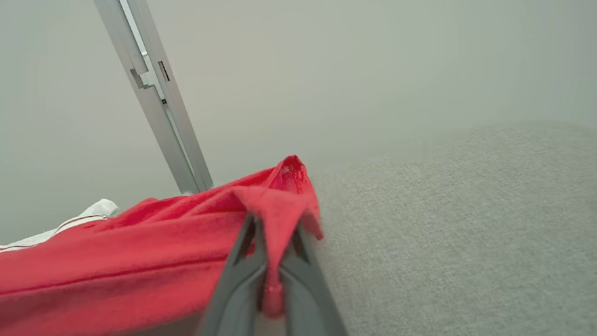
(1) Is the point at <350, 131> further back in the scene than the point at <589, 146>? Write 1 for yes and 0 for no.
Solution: 1
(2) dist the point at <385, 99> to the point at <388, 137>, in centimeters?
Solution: 7.6 cm
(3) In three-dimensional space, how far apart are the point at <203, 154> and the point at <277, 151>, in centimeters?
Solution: 15.1 cm
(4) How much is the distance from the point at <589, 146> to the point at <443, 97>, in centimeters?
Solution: 35.1 cm
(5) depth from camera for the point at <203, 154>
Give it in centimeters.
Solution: 66.5 cm
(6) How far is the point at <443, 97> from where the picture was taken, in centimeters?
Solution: 67.6 cm
